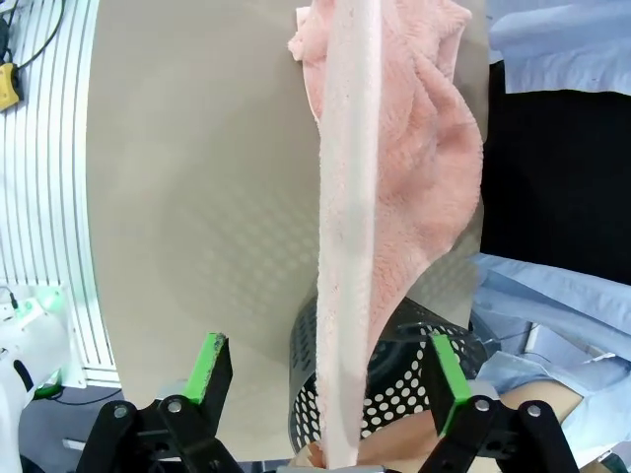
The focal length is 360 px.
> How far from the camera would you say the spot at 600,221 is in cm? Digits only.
32.1
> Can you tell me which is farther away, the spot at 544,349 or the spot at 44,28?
spot at 544,349
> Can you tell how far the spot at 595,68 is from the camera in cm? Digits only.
29.7
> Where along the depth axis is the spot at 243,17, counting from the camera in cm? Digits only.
40.1
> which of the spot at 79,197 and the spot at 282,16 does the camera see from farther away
spot at 79,197
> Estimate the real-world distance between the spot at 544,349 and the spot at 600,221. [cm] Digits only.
193.3
